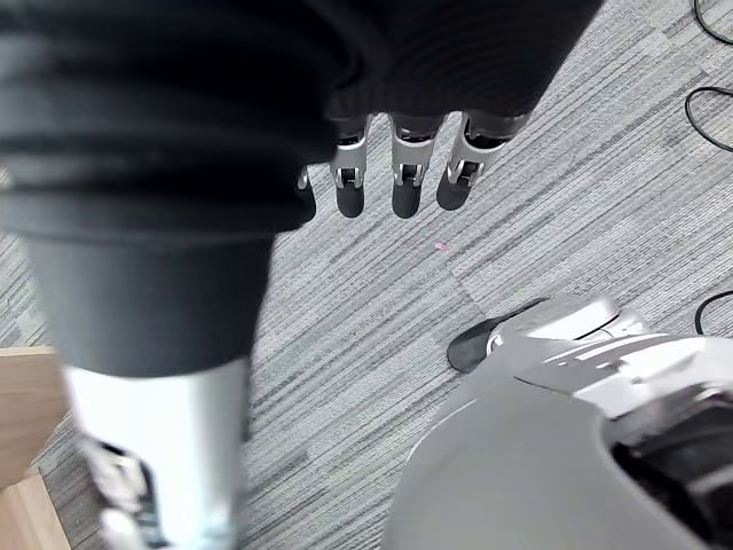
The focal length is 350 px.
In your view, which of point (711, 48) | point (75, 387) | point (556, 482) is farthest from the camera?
point (711, 48)

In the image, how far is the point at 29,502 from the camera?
764 millimetres

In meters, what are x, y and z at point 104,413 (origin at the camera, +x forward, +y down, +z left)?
(0.062, 0.023, 0.046)

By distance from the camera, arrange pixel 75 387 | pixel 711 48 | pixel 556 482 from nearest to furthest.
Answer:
pixel 75 387 → pixel 556 482 → pixel 711 48

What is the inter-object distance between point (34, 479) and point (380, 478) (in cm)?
84.4

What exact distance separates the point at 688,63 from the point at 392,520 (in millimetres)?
753

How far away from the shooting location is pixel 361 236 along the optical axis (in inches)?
25.59

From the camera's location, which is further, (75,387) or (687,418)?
(687,418)

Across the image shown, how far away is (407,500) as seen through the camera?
0.120 m

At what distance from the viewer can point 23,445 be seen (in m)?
0.694

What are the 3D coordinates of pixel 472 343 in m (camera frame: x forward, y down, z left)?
(0.558, 0.089, -0.187)

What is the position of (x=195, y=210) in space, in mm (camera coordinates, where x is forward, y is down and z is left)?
(48, -11, 23)

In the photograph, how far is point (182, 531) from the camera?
7.0cm

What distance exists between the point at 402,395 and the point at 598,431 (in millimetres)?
542

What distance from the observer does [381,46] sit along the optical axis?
0.047 meters

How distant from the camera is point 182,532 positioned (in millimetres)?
70

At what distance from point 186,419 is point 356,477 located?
655 mm

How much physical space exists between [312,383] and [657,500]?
624 mm

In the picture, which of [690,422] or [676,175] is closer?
[690,422]

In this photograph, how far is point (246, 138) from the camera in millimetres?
40

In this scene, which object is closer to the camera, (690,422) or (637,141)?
(690,422)

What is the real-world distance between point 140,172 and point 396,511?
0.421 feet

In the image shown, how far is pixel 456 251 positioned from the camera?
0.596m
